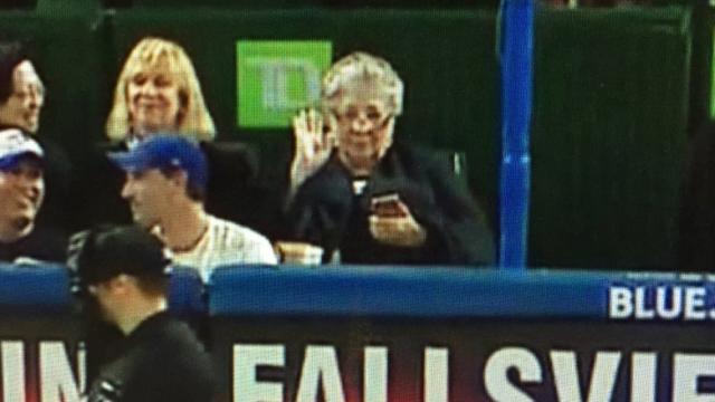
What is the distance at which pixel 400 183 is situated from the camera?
734 cm

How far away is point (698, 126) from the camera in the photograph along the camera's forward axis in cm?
844

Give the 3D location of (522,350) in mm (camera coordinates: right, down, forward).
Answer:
(242, 219, 5398)

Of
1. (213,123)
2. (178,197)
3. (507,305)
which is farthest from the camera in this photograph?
(213,123)

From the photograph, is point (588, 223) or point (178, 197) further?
point (588, 223)

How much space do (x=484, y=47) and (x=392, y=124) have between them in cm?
73

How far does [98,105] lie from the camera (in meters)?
8.42

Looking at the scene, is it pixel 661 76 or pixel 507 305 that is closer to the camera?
pixel 507 305

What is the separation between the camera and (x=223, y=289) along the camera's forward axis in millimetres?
5492

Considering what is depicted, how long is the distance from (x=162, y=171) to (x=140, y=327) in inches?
46.5

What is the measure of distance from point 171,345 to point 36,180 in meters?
1.94

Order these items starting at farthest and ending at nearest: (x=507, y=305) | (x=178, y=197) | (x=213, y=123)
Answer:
(x=213, y=123)
(x=178, y=197)
(x=507, y=305)

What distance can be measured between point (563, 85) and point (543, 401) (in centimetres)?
305

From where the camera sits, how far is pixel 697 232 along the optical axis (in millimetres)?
8125

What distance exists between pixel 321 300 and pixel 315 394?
0.14 meters

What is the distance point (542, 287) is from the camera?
5414 millimetres

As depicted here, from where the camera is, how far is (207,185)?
24.3ft

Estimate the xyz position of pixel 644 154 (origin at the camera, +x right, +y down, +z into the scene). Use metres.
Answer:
(0.65, -0.11, 8.37)

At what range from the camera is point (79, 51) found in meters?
8.40

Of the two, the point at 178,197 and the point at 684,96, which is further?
the point at 684,96

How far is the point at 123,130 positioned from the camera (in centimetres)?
780

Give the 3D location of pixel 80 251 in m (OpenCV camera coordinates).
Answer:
(-0.43, 0.08, 5.75)

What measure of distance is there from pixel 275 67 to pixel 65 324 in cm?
285
